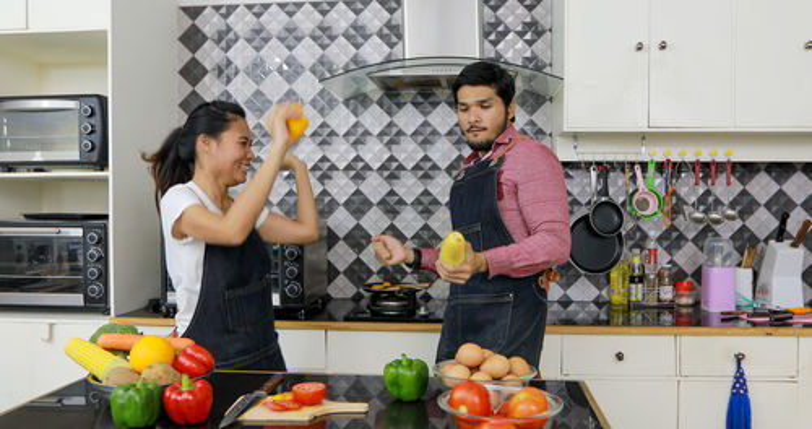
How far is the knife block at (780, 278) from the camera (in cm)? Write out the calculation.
Edges: (785, 240), (785, 309)
Actual size ≈ 30.4 cm
Apparent size = 309 - 240 = 69 px
Focal length ≈ 640 px
Depth = focal length · actual size / apparent size = 640 · 30.4 / 69 = 282.0 cm
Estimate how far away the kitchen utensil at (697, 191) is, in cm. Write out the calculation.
Edges: (697, 156), (697, 223)
Actual size ≈ 31.3 cm
Apparent size = 223 - 156 = 67 px
Depth = focal length · actual size / apparent size = 640 · 31.3 / 67 = 299.0 cm
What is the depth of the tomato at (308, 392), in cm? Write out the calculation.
Edges: (291, 392), (326, 392)
Actual size ≈ 7.0 cm
Apparent size = 326 - 291 = 35 px
Depth = focal length · actual size / apparent size = 640 · 7.0 / 35 = 128.0 cm
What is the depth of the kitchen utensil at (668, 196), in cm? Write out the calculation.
Edges: (669, 157), (666, 227)
Actual size ≈ 32.6 cm
Apparent size = √((669 - 666)² + (227 - 157)²) = 70 px
Depth = focal length · actual size / apparent size = 640 · 32.6 / 70 = 298.1 cm
